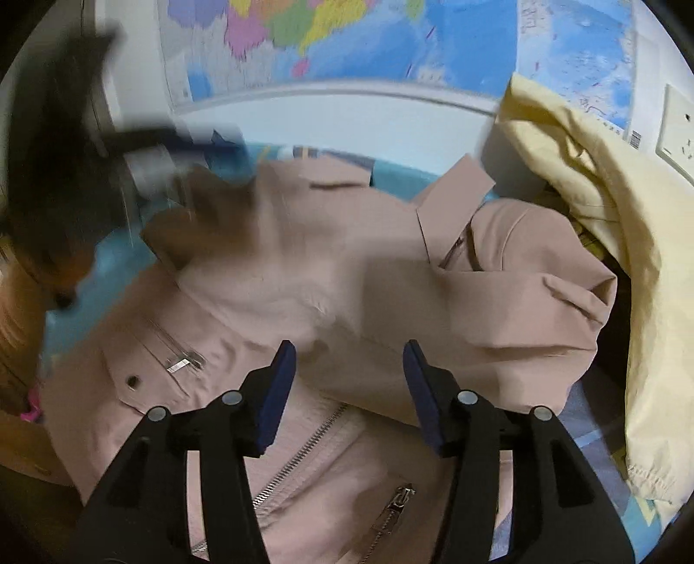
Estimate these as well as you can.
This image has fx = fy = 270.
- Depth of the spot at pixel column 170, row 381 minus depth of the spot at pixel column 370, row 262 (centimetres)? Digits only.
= -7
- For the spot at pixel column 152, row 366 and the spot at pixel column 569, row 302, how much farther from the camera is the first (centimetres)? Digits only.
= 5
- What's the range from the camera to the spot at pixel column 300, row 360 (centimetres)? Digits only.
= 20
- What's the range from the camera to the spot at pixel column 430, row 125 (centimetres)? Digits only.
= 27
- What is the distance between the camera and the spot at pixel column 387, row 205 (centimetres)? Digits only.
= 29
